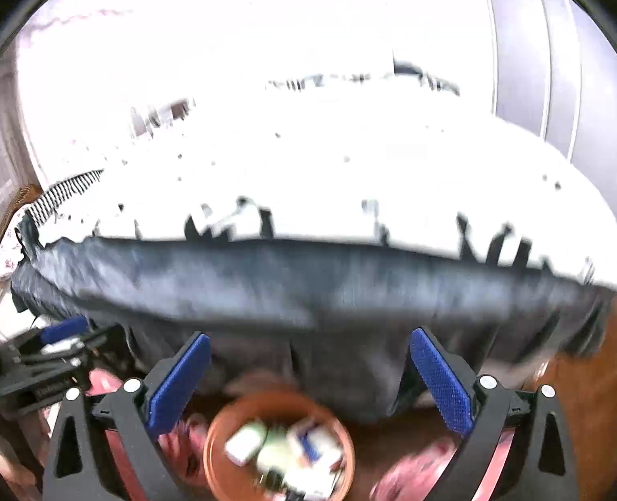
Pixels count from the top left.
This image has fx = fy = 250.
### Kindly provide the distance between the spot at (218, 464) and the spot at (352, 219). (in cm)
42.8

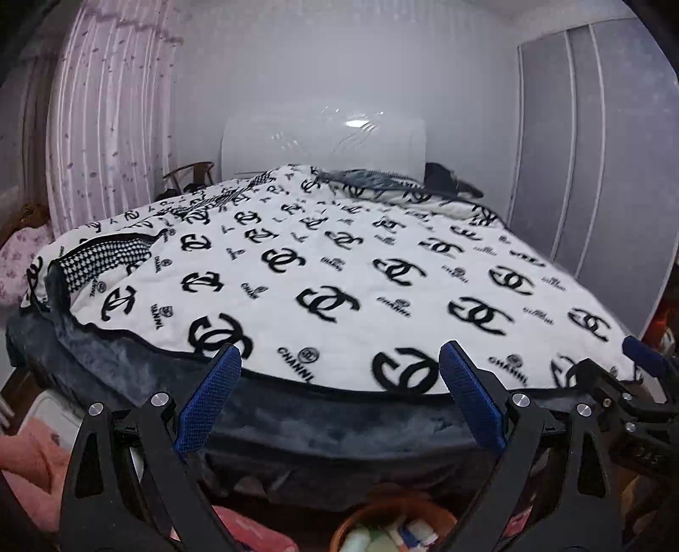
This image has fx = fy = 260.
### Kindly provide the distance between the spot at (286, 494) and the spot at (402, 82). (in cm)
261.4

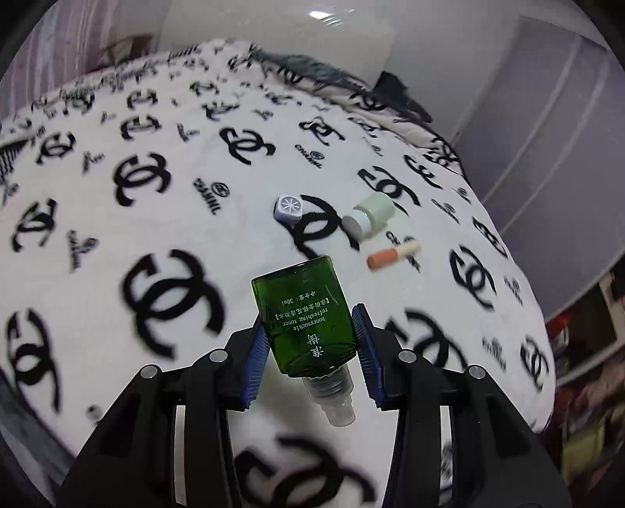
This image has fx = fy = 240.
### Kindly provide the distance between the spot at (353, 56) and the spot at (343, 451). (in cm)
203.1

